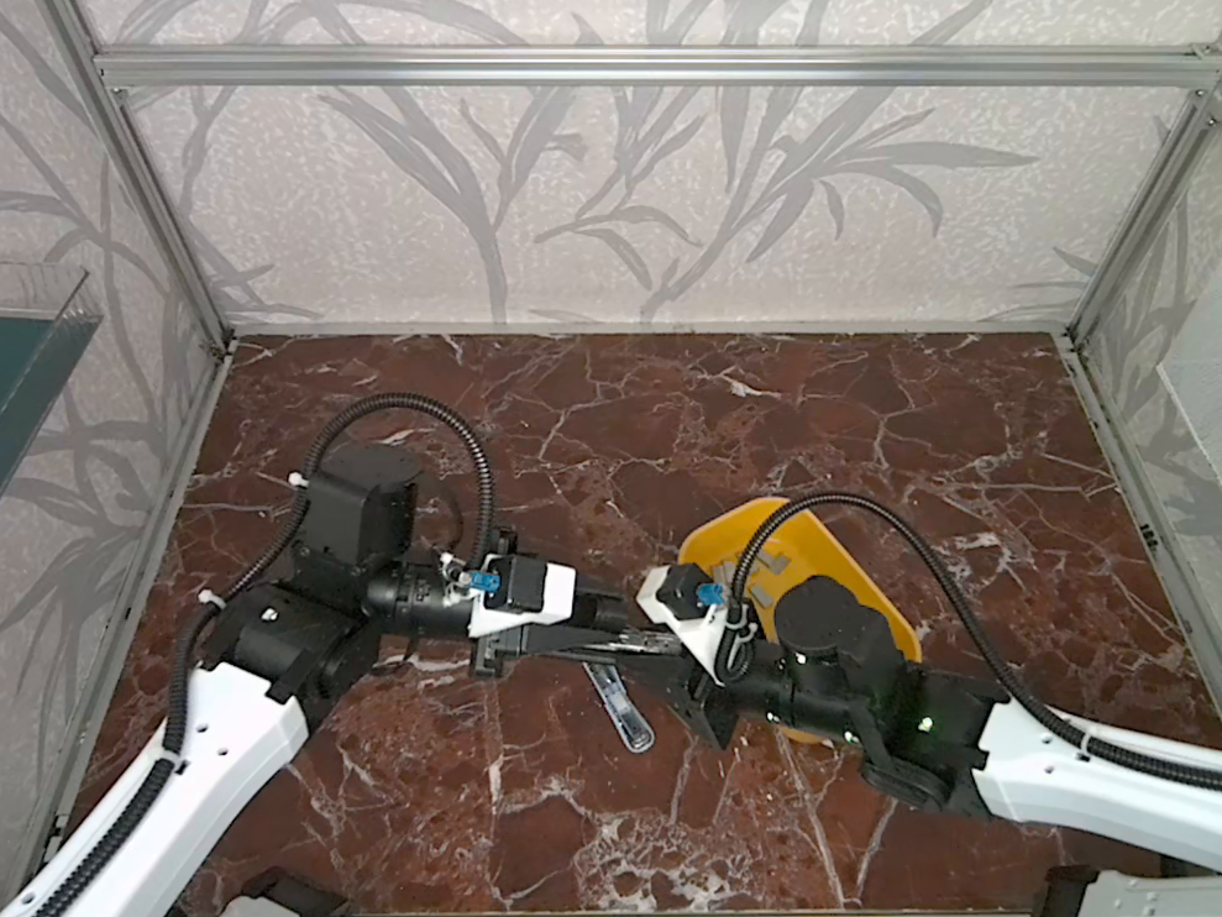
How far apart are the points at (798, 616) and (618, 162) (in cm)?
65.6
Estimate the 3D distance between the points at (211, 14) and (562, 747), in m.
0.82
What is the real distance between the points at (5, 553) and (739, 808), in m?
0.73
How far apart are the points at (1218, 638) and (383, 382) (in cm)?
102.7
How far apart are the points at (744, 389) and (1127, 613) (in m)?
0.50
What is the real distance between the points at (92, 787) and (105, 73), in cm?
71.4
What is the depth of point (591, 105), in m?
1.02
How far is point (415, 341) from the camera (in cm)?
122.7
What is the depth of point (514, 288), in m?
1.23
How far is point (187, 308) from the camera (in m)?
1.19
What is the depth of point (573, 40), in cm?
96.8
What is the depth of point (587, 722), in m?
0.90
